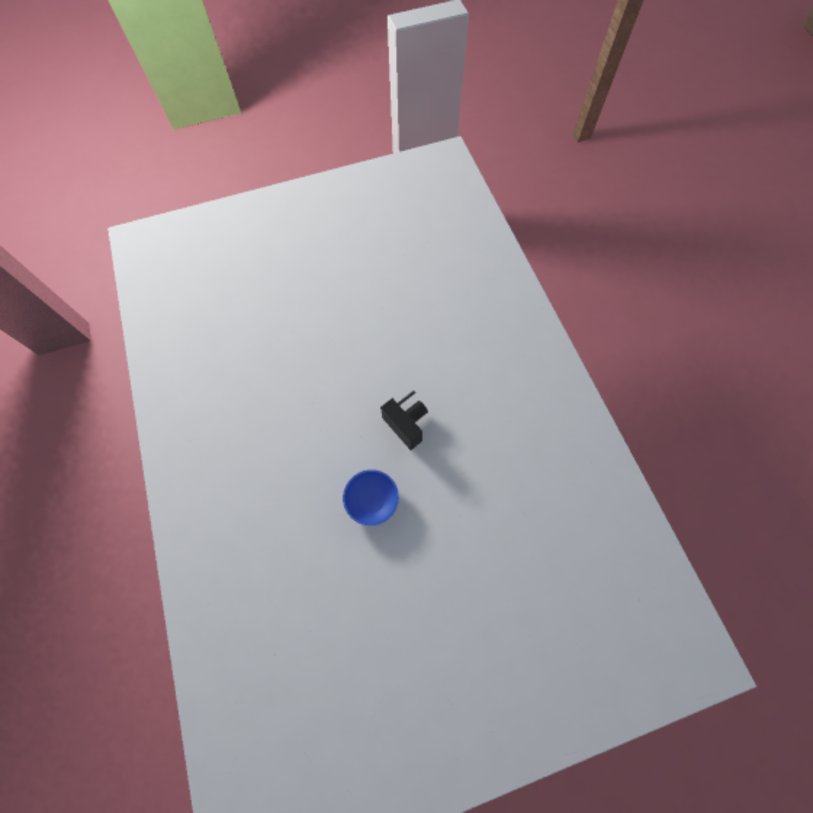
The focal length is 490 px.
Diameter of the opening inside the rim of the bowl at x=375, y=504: 11 centimetres
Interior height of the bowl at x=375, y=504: 4 centimetres
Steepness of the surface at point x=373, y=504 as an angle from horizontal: 2 degrees
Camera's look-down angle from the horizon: 68 degrees
